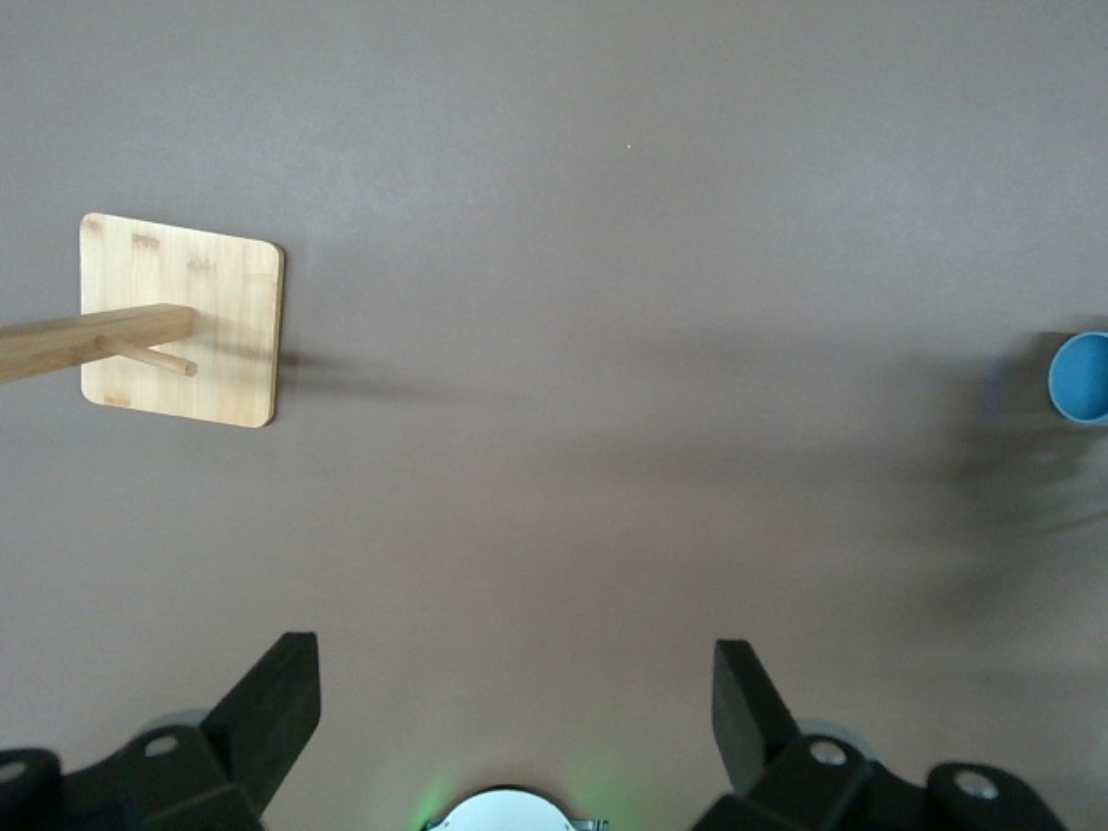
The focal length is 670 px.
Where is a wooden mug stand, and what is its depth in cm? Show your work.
Position in the image: (198, 293)
Opposite edges: (131, 407), (159, 226)
Apparent size = √((159 - 131)² + (407 - 226)²) = 183 px
True size ≈ 15.7 cm
Depth = focal length × true size / apparent size = 670 × 15.7 / 183 = 57.5 cm
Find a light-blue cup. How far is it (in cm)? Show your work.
Position in the image: (1079, 367)
Opposite edges: (1077, 334), (1077, 421)
Apparent size = 421 - 334 = 87 px
True size ≈ 7.5 cm
Depth = focal length × true size / apparent size = 670 × 7.5 / 87 = 57.8 cm
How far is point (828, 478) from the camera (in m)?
0.618
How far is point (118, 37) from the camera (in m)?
0.516
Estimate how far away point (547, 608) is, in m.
0.643
